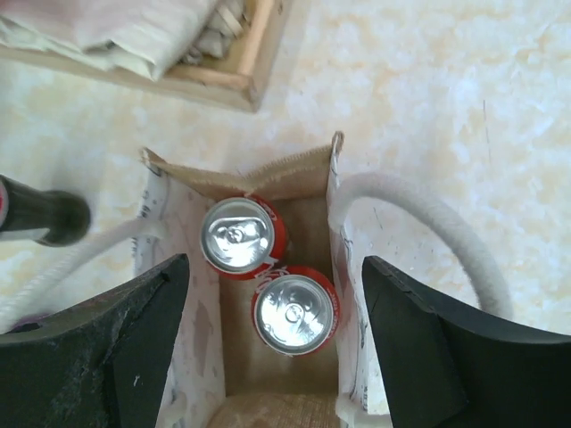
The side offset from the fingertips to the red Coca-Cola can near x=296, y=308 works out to 0.4 in right.
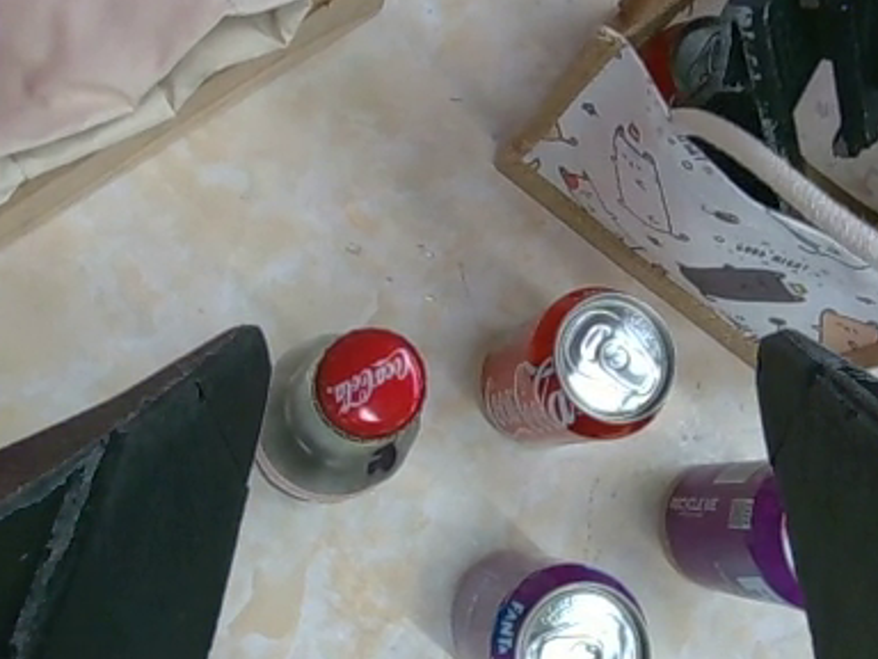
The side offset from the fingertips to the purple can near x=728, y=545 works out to 3.8 in right.
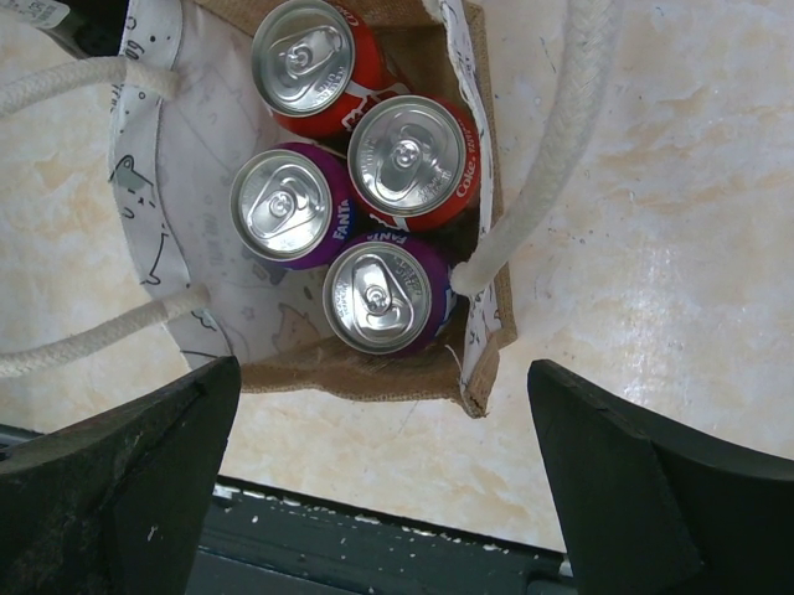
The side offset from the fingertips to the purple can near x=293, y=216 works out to 1.8 in left.
